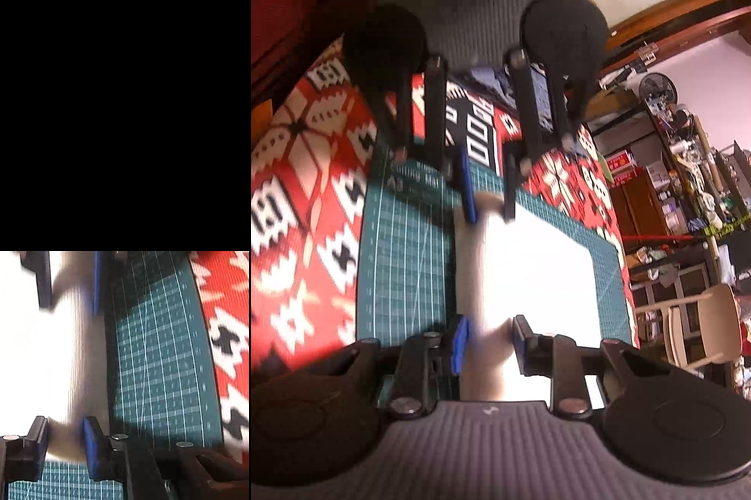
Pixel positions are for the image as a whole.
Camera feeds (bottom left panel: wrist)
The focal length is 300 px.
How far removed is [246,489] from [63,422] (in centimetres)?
11.3

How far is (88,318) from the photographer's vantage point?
17.9cm

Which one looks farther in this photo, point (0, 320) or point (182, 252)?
point (0, 320)

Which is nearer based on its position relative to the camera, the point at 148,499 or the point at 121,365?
the point at 148,499

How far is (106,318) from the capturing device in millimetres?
204

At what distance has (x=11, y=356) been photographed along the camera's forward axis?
7.84 inches

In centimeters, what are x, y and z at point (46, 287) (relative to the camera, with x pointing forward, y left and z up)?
(16.0, 4.4, 5.0)

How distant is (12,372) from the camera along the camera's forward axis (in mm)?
195

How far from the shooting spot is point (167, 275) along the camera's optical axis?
6.98 inches

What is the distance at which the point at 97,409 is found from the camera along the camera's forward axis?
0.17m

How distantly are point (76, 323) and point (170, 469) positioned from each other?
0.11 m

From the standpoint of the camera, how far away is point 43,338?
0.593 ft

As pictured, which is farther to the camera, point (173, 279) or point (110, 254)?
point (173, 279)

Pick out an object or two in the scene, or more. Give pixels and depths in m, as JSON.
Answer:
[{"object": "green cutting mat", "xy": [154, 349], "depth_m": 0.177}, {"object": "white cloth", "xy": [7, 337], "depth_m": 0.206}]

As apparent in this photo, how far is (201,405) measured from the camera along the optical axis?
0.15 meters

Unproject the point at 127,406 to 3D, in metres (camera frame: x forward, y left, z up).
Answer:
(0.182, -0.002, -0.019)

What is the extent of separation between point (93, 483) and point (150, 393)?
0.07 m

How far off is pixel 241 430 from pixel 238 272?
0.274ft
